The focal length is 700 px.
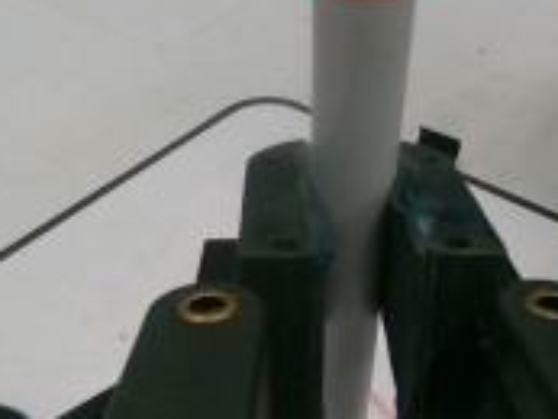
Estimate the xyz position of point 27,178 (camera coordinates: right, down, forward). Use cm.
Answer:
(-8.5, -1.0, 24.2)

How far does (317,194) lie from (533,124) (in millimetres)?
201

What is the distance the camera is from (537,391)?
0.206 feet

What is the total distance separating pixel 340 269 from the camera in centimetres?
9.7

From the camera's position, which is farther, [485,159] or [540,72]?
[540,72]

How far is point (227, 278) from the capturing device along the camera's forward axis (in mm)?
89

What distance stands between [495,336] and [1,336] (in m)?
0.15

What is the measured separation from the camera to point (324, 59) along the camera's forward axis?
86 mm

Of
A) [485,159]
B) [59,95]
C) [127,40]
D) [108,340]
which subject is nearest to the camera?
[108,340]

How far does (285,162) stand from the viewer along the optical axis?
0.336 ft

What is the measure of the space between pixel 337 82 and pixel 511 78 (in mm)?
232

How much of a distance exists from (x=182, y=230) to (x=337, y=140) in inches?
5.28

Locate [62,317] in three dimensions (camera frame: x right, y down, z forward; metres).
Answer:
(-0.058, 0.029, 0.190)

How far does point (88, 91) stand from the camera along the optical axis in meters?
0.29

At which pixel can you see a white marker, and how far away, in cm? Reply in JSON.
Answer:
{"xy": [362, 185], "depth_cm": 9.1}

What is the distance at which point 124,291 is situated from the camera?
197 mm

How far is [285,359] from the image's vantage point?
0.263 ft

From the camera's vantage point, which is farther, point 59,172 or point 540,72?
point 540,72
